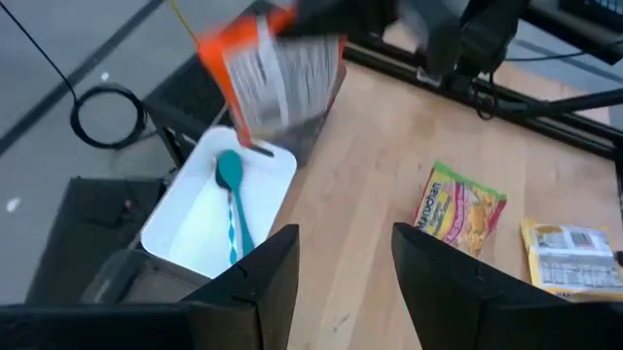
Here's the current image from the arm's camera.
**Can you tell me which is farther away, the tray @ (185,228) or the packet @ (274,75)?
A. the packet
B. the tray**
B.

